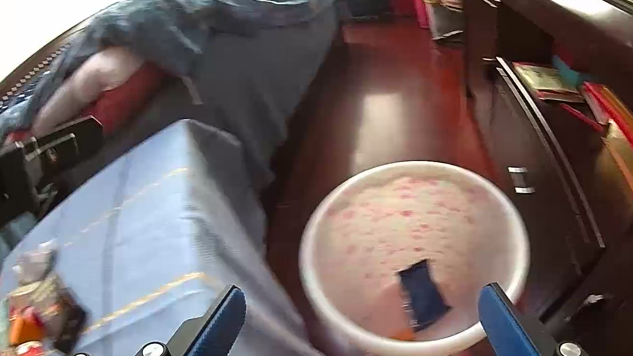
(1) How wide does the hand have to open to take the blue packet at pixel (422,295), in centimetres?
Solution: 5.6
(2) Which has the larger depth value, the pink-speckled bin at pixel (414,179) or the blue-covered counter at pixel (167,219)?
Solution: pink-speckled bin
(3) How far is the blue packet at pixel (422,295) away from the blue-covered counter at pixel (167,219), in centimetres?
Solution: 36.3
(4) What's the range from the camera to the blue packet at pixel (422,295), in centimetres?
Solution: 44.2
